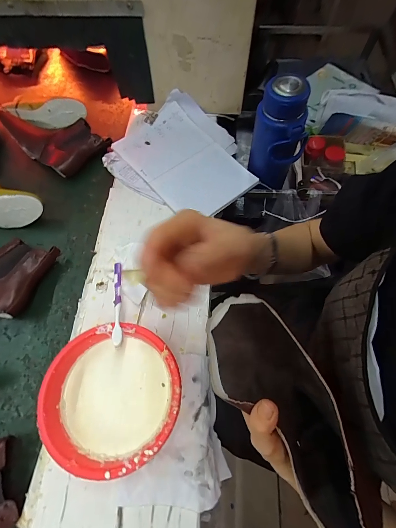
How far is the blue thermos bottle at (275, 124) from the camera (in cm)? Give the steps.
Opposite edges: (289, 74), (271, 189)
Real size parallel to the image plane ≈ 24.9 cm
Size in pixels = √((289 - 271)² + (189 - 74)²) = 116 px
Focal length ≈ 260 px
Depth = focal length × real size / size in pixels = 260 × 24.9 / 116 = 55.8 cm
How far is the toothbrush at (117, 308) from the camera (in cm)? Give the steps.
Opposite edges: (117, 262), (116, 347)
Real size parallel to the image plane ≈ 14.3 cm
Size in pixels = √((117 - 116)² + (347 - 262)²) = 85 px
Depth = focal length × real size / size in pixels = 260 × 14.3 / 85 = 43.7 cm
